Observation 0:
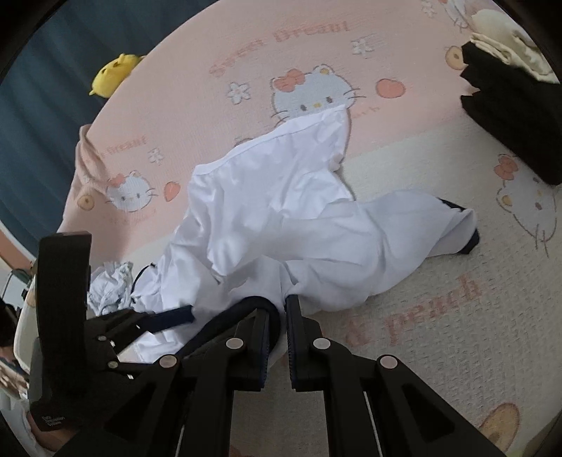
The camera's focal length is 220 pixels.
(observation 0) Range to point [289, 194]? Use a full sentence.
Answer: The distance from the camera to point [289, 194] is 27.0 centimetres.
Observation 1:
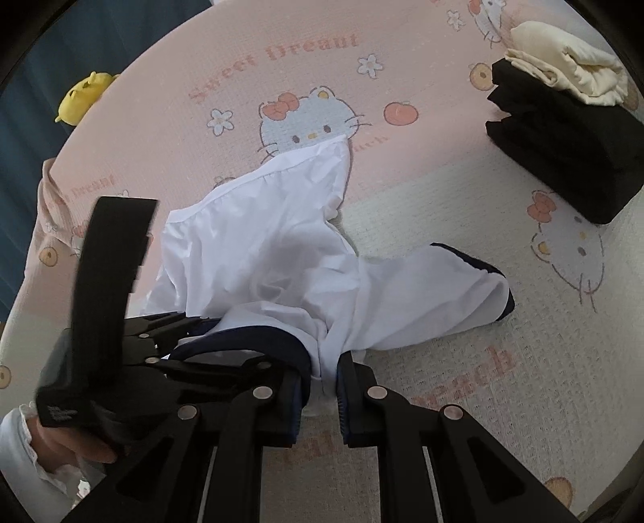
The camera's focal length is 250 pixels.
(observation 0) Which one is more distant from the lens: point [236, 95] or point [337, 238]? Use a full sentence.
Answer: Of point [236, 95] and point [337, 238], the one farther from the camera is point [236, 95].
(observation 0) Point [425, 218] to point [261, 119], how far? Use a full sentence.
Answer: Taking depth into account, point [425, 218] and point [261, 119] are 40.8 centimetres apart.
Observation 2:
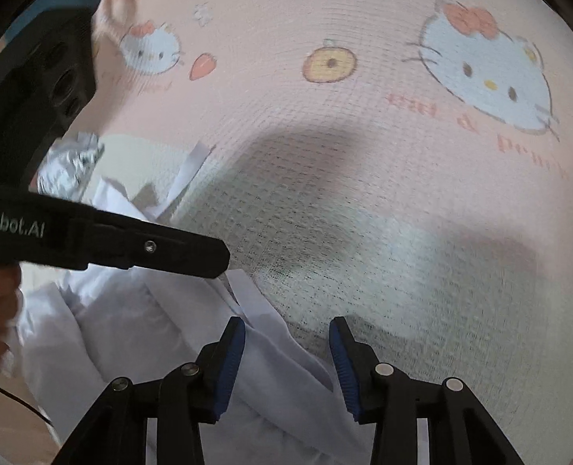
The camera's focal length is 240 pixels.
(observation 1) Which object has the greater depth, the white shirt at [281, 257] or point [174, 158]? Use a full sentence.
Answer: Comparing point [174, 158] and the white shirt at [281, 257], the more distant object is point [174, 158].
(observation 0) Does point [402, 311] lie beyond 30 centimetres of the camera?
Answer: No
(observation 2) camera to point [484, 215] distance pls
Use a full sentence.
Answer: The range from the camera to point [484, 215] is 10.8 centimetres.
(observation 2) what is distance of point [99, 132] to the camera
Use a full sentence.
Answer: Looking through the camera, point [99, 132] is about 34.1 centimetres away.
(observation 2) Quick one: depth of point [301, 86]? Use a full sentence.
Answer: The range from the camera to point [301, 86] is 20.9 centimetres.
